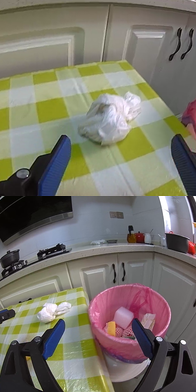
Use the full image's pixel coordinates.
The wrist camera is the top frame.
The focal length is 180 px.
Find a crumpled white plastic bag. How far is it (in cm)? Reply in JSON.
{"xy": [109, 118], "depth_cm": 24.7}
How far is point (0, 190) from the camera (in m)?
0.064
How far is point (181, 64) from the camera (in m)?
0.692
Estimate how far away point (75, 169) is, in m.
0.238
